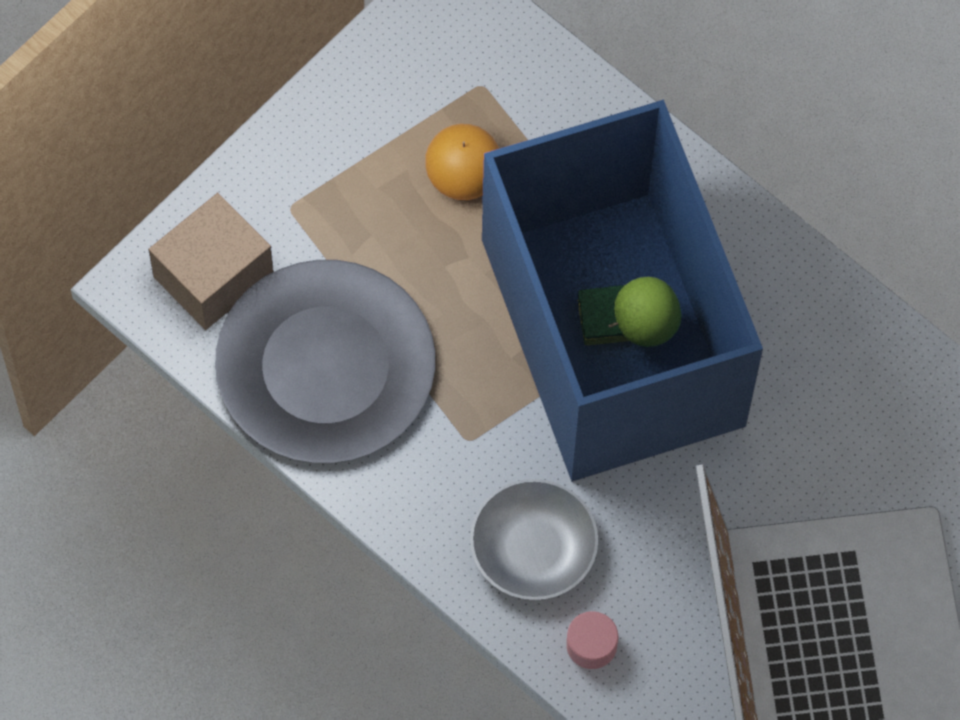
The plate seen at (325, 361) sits 3.88 meters from the camera.
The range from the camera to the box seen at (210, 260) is 3.84 meters.
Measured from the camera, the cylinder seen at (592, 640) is 3.73 meters away.
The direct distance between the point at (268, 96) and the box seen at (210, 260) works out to 0.62 meters.
